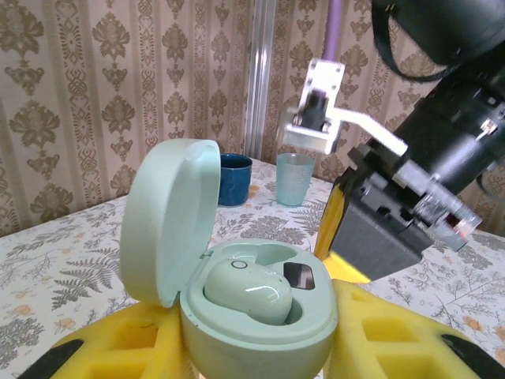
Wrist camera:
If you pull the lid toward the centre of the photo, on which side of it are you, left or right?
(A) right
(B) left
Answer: (A) right
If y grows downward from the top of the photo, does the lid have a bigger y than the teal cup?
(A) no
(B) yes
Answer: (B) yes
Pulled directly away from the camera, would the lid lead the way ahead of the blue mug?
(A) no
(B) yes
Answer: (A) no
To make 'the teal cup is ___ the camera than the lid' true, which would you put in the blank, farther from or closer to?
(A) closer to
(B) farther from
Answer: (B) farther from
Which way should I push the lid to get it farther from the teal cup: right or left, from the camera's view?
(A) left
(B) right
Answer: (A) left
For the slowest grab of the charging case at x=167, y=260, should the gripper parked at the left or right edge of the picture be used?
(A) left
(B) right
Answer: (B) right
